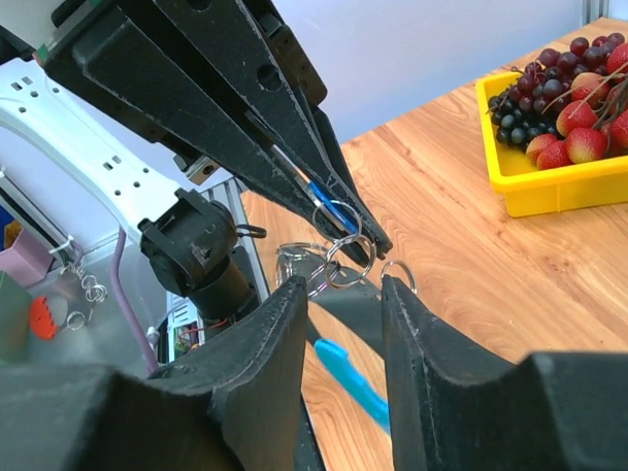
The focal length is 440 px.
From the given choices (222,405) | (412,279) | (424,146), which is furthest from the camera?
(424,146)

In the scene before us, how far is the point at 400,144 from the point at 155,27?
563mm

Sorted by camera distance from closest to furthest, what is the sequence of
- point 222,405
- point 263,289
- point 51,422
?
point 51,422
point 222,405
point 263,289

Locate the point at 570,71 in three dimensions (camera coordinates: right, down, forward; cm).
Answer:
(29.8, -19.0, 48.8)

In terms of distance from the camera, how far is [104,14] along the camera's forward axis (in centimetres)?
13.6

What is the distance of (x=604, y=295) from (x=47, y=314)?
70.1 centimetres

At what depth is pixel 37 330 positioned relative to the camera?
639 mm

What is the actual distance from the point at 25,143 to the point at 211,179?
0.266m

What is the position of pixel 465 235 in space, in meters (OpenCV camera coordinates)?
(0.169, 0.000, 0.481)

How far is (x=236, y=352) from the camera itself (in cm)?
8.5

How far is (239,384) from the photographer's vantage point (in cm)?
6.3

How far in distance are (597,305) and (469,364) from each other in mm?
366

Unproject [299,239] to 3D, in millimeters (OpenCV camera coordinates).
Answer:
(-17, 5, 588)

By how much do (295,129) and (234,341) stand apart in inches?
3.59

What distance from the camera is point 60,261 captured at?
753 millimetres

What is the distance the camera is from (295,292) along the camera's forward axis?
128 millimetres

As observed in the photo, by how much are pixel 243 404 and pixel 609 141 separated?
19.66 inches

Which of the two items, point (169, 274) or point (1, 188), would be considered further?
point (1, 188)

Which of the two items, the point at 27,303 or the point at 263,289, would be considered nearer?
the point at 263,289

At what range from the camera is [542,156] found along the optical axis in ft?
1.521

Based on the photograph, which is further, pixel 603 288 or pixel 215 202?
pixel 215 202

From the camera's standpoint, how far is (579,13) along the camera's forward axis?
76.9 cm

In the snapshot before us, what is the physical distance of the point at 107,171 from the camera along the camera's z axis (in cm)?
42.3
